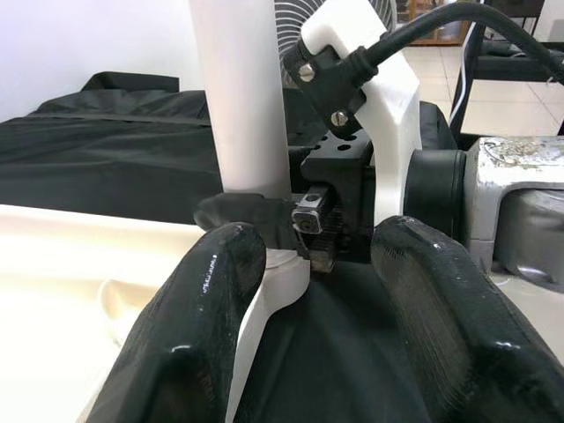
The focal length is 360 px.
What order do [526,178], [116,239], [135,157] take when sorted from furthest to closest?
[135,157], [116,239], [526,178]

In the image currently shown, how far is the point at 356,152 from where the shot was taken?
15.3 centimetres

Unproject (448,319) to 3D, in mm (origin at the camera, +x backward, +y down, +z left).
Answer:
(-61, 19, -29)

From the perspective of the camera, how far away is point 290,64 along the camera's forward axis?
128 mm

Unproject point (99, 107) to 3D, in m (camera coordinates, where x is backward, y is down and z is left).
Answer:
(-0.530, -0.150, 0.272)

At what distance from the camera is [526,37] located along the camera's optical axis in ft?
0.391

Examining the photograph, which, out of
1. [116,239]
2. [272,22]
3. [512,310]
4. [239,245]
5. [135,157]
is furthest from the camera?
[135,157]

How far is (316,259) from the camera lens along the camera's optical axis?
0.167 m

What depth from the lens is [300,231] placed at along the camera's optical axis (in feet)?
0.527

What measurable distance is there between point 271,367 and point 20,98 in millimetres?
559

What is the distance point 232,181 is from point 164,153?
22.9 centimetres

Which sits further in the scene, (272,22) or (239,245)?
(272,22)

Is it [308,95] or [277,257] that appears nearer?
[308,95]

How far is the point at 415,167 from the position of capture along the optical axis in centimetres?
15.1

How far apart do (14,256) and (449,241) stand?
0.281 m

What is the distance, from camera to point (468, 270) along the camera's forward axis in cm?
6.5

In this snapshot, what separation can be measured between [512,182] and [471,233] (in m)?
0.024

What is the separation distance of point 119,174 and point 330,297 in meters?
0.251

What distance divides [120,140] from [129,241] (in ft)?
0.772

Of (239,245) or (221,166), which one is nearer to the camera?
(239,245)

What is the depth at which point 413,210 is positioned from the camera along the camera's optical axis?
5.87 inches

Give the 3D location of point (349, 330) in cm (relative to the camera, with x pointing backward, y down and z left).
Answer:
(-21.2, 7.2, -3.9)

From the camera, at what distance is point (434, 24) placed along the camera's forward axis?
10.8cm
